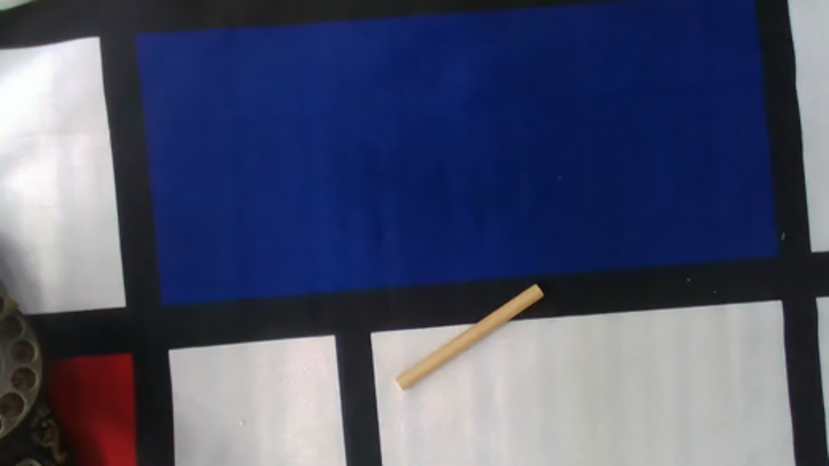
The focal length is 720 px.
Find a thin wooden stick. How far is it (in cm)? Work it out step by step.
Position in the image: (529, 296)
Endpoints: (400, 384), (540, 289)
Span in pixels = sqrt((540 - 400)**2 + (384 - 289)**2) = 169 px
Actual span ~ 9.9 cm
Distance from the camera = focal length * actual span / span in pixels = 720 * 9.9 / 169 = 42.2 cm
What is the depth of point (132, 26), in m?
0.42
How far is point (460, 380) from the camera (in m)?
0.43
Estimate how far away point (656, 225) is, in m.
0.43
